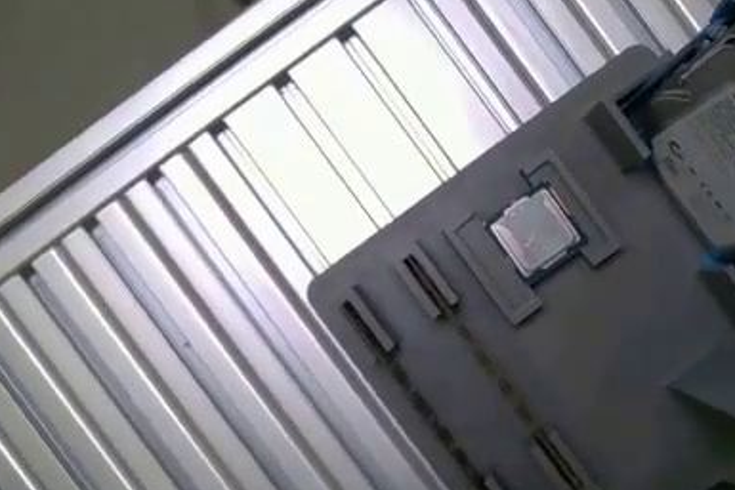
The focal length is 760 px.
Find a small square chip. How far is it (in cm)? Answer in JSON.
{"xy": [537, 235], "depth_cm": 35.4}
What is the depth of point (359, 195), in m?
0.373
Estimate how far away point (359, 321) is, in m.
0.344
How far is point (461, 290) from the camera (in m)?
0.364
